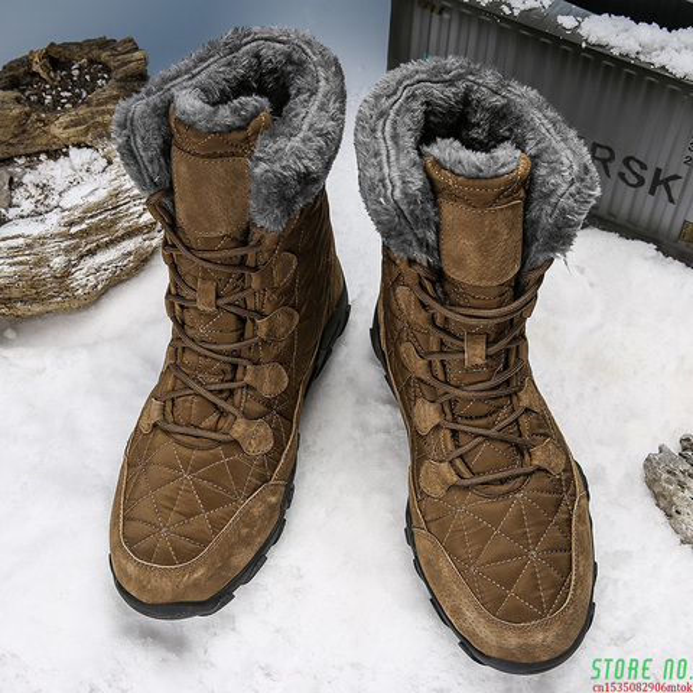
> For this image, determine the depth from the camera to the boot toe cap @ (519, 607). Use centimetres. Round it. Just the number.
61
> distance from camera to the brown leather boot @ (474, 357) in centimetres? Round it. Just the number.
63
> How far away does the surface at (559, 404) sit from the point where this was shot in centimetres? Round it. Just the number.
75
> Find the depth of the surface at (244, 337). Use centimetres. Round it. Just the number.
67
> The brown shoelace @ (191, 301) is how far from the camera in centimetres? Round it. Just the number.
66
